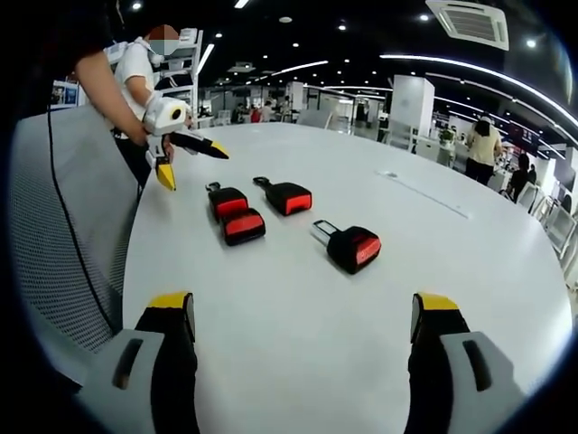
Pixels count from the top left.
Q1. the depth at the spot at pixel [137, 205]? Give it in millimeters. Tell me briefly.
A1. 315 mm.

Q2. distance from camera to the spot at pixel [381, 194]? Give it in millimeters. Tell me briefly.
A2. Roughly 419 mm.

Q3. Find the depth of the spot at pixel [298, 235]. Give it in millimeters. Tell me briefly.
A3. It's roughly 265 mm from the lens.

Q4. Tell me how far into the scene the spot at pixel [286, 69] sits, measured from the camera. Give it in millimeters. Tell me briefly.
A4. Depth: 5160 mm.

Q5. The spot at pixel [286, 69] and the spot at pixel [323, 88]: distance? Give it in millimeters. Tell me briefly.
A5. Estimated: 1559 mm.

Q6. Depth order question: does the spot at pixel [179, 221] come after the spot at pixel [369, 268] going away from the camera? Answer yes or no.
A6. yes

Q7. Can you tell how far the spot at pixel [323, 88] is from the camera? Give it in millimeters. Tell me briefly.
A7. That's 5897 mm.

